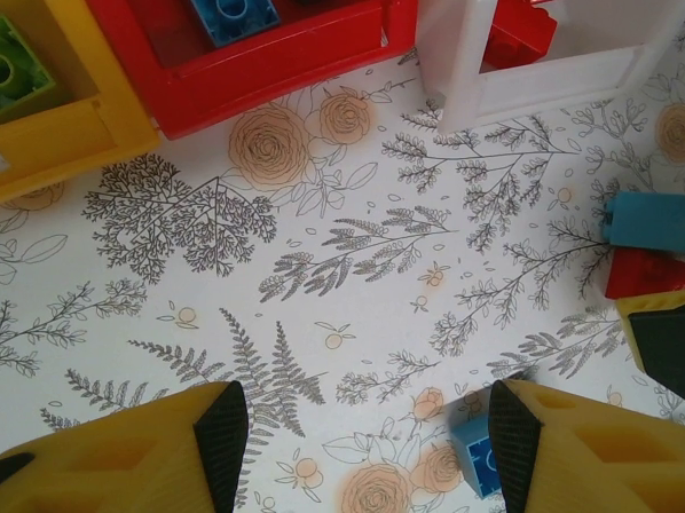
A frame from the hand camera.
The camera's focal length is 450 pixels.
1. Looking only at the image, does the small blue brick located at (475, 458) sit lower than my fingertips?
Yes.
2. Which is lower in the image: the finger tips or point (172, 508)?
Point (172, 508).
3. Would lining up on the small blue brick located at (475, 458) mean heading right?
Yes.
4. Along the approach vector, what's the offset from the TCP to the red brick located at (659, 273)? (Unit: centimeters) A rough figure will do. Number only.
16
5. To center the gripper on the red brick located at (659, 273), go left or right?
right
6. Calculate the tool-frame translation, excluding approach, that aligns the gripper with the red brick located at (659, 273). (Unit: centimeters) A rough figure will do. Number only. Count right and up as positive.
[17, -6]
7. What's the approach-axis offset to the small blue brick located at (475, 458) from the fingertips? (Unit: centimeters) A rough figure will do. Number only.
9
